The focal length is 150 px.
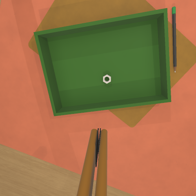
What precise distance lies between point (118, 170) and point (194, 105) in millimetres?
280

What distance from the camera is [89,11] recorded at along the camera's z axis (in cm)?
34.7

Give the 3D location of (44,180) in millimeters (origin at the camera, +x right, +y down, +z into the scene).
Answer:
(-516, 801, 1475)

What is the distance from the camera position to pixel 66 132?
433 millimetres

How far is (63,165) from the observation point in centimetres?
46.2

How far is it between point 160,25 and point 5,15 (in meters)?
0.364

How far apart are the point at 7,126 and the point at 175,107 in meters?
0.475

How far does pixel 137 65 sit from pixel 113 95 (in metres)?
0.095

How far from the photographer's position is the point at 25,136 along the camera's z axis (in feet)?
1.472

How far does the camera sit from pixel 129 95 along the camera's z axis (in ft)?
1.256

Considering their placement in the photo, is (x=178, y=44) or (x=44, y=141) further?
(x=44, y=141)

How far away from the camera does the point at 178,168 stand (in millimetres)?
428

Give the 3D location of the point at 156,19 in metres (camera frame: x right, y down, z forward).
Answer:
(0.132, -0.178, 0.334)

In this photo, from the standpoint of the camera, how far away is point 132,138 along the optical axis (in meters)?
0.418

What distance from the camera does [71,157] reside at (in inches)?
17.78

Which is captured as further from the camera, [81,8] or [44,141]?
[44,141]

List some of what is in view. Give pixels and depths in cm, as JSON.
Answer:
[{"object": "pencil", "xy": [174, 37], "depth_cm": 33.5}, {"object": "tray", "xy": [111, 55], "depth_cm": 36.3}, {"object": "nut", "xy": [105, 81], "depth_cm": 37.0}]
